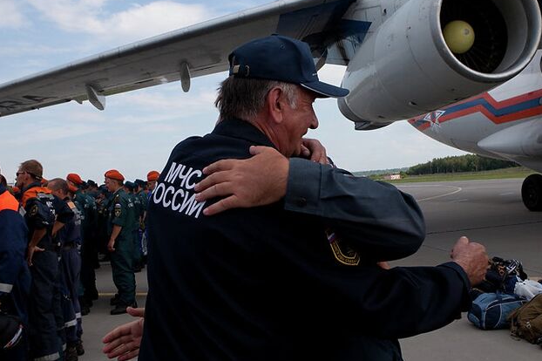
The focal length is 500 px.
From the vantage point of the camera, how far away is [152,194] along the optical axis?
1.28 metres

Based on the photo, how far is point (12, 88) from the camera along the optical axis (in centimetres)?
829

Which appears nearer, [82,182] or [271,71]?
[271,71]

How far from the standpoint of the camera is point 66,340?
440 cm

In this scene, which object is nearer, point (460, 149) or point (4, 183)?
point (4, 183)

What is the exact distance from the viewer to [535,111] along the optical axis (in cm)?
1046

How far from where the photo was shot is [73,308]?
181 inches

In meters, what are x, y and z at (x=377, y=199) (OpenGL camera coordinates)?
(0.21, -0.04, -1.00)

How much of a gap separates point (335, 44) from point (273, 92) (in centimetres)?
670

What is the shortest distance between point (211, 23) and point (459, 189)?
2213 cm

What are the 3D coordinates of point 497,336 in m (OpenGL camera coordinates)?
(1.77, -1.21, -3.94)

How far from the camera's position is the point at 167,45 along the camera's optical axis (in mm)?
7241

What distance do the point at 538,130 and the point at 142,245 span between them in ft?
27.0

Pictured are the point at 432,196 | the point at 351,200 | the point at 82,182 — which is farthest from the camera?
the point at 432,196

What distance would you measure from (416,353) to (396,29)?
299 cm

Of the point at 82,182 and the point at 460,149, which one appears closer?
the point at 82,182

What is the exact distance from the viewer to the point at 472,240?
313 inches

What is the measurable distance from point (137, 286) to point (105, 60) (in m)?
3.42

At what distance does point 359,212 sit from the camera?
0.99 meters

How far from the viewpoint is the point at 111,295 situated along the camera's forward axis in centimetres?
702

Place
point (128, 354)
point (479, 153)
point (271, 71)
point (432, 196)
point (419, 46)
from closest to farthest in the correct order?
1. point (271, 71)
2. point (128, 354)
3. point (419, 46)
4. point (479, 153)
5. point (432, 196)

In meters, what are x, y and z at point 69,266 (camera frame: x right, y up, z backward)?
(-2.01, -0.85, -4.95)

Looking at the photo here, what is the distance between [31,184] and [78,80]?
4490 mm
